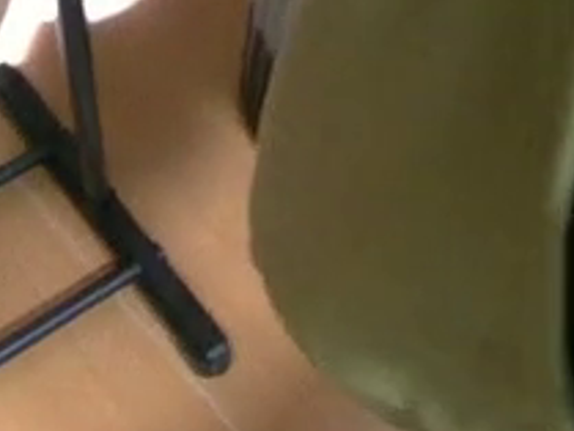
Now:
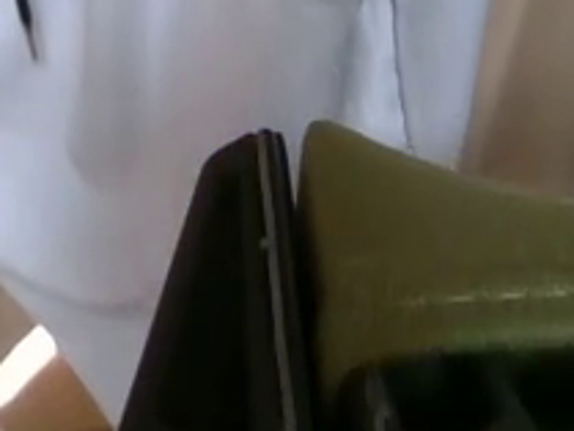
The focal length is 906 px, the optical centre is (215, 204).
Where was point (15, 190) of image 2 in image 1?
out of view
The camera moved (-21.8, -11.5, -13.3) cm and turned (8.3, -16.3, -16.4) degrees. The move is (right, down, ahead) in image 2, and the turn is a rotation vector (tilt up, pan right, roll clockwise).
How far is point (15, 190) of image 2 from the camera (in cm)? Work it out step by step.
In image 1: out of view, so can't triangulate
Depth ~ 52.1 cm
